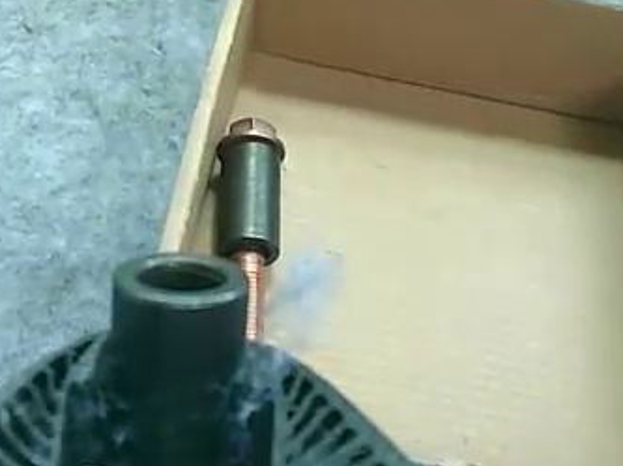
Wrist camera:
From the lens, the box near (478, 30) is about 28 cm away.
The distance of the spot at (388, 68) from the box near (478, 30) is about 3 cm.
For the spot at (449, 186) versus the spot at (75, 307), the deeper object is the spot at (449, 186).
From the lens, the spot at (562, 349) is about 25 cm away.
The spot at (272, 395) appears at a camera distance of 11 cm.
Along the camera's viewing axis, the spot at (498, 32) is 28 cm out.
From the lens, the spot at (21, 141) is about 25 cm away.
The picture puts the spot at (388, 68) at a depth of 29 cm.
